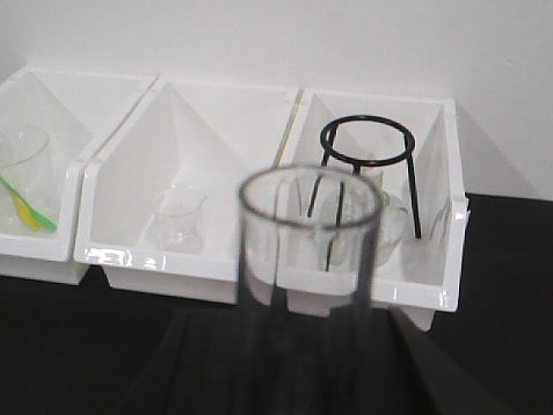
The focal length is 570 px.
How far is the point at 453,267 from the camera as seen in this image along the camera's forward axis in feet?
1.45

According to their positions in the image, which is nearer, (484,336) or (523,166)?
(484,336)

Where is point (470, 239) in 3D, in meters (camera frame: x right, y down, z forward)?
(0.199, 0.033, 0.588)

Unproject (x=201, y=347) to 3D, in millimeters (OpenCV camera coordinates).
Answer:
(-13, 24, 99)

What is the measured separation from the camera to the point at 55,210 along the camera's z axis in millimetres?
580

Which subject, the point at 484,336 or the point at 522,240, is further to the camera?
the point at 522,240

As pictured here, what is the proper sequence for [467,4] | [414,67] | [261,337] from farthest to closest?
1. [414,67]
2. [467,4]
3. [261,337]

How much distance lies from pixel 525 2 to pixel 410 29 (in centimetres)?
10.3

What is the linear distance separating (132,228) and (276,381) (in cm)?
48.7

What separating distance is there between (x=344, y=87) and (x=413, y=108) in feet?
0.24

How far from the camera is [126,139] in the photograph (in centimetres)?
54.0

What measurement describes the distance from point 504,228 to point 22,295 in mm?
480

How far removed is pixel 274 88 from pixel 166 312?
26.2 cm

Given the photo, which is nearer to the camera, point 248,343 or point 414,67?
point 248,343

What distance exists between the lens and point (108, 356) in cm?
47.6

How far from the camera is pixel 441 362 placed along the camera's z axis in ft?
0.30

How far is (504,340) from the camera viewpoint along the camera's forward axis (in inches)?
19.08

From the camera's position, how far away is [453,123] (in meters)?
0.56

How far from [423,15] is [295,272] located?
50.3 cm

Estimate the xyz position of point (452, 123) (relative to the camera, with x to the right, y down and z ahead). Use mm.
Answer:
(172, -82, 556)

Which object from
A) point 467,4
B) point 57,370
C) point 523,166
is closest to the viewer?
point 57,370

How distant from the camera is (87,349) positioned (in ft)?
1.58

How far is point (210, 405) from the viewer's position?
0.278 feet
